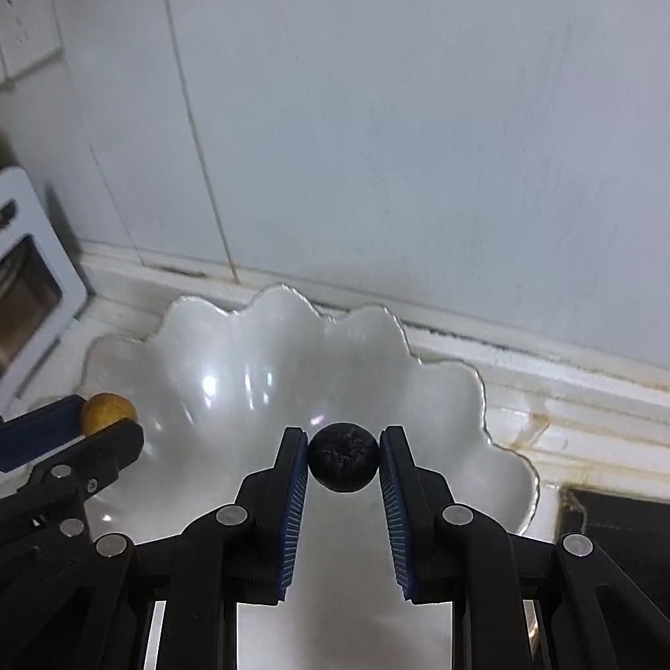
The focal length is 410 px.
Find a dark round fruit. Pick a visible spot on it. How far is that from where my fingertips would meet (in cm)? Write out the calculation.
Where the fingertips would meet: pixel (346, 440), depth ≈ 12.9 cm
Dark round fruit: pixel (342, 451), depth ≈ 11.4 cm
Forward = object depth - fingertip depth = 11.4 - 12.9 = -1.5 cm
Right of the fingertips ≈ -0.1 cm
Down from the fingertips ≈ -0.1 cm
Straight-line distance = √(forward² + right² + down²) = √((-1.5)² + (-0.1)² + (-0.1)²) = 1.5 cm
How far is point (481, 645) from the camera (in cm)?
4.1
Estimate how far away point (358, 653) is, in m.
0.158
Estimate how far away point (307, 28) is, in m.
0.141
